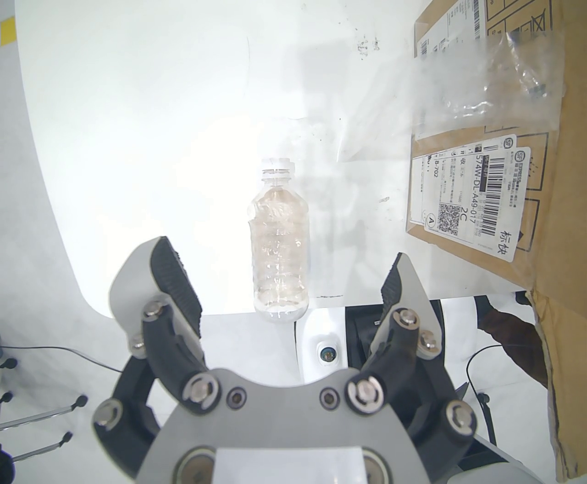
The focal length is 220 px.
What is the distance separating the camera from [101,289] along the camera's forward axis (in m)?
0.306

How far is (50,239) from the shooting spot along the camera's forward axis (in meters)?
0.901

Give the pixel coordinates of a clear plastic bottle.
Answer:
(279,243)

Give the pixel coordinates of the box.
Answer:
[541,137]

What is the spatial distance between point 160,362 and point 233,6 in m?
0.320

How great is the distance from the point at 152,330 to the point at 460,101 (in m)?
0.265

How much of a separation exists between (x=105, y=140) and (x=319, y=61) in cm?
26.3

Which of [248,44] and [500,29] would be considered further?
[248,44]

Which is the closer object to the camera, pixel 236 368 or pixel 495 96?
pixel 495 96

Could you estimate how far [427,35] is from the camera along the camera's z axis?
0.197m

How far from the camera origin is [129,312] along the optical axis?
0.258 feet

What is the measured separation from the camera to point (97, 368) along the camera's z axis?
106.0 cm

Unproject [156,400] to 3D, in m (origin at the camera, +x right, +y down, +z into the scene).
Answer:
(-0.704, 0.851, 1.134)

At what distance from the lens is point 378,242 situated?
0.288 meters

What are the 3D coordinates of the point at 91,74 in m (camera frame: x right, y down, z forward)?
(-0.222, -0.193, 0.226)

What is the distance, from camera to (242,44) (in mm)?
221

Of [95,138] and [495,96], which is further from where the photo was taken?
[95,138]

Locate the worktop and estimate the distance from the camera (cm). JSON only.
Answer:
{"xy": [138, 137], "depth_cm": 24.8}

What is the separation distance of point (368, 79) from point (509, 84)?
0.143m

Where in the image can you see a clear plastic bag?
[458, 87]

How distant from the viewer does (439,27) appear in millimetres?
178
